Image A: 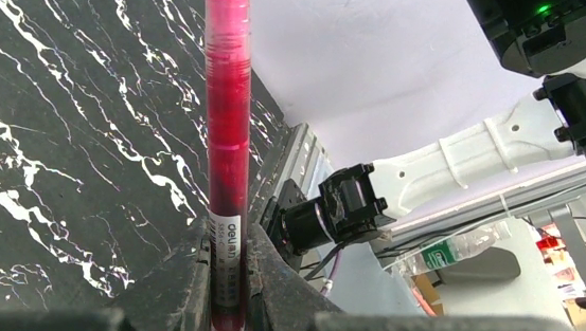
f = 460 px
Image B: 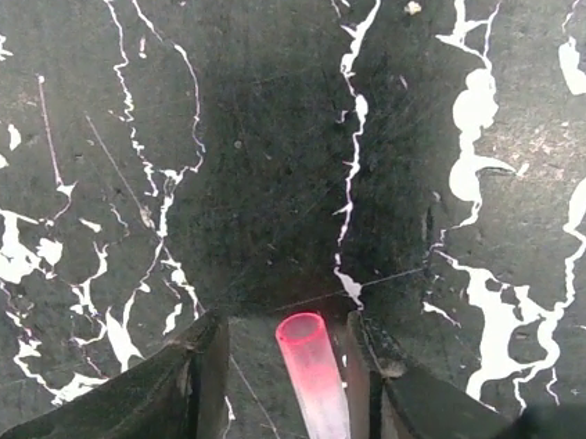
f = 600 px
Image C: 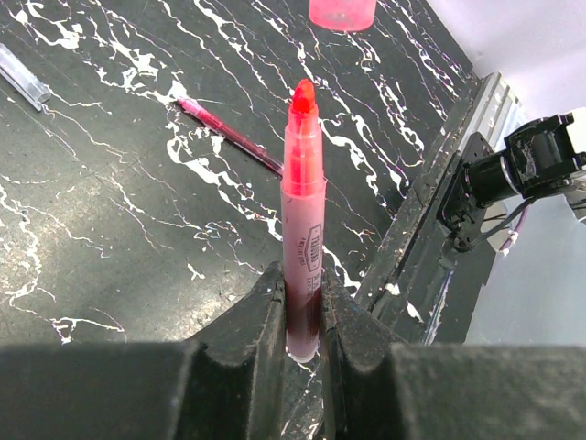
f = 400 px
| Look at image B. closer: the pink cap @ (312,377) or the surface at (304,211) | surface at (304,211) |
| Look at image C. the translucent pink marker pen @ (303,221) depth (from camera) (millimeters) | 99 |
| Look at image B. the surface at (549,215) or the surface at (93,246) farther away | surface at (93,246) |
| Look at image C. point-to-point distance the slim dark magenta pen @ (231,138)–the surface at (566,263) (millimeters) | 625 |
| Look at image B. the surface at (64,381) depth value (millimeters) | 179 |
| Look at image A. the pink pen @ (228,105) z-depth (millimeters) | 98 |
